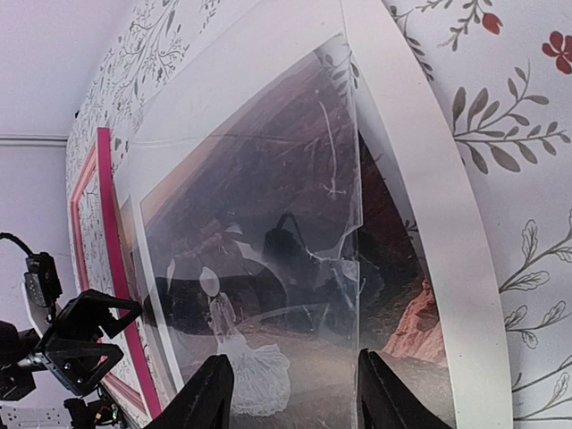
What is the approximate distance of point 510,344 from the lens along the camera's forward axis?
3.50 inches

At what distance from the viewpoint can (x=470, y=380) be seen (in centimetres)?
9.8

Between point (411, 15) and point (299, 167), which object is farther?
point (299, 167)

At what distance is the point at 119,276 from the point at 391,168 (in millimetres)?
365

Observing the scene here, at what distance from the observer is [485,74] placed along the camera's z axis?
0.092m

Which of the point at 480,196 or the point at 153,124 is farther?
the point at 153,124

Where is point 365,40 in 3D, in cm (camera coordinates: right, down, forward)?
(3.7, -8.1, 12.4)

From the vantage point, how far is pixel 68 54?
423 millimetres

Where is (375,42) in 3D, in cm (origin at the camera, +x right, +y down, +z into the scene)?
(4.0, -7.8, 12.1)

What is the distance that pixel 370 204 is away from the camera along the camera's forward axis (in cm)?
12.8

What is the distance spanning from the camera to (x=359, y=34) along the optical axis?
0.414 ft

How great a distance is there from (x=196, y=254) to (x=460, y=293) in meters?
0.180

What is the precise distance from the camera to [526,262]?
87 millimetres

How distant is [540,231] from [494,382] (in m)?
0.063

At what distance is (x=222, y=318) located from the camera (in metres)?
0.203

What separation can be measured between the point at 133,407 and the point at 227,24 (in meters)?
0.605

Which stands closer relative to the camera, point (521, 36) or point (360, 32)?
point (521, 36)

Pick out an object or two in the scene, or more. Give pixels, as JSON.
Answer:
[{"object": "clear scratched sheet", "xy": [296, 178]}]
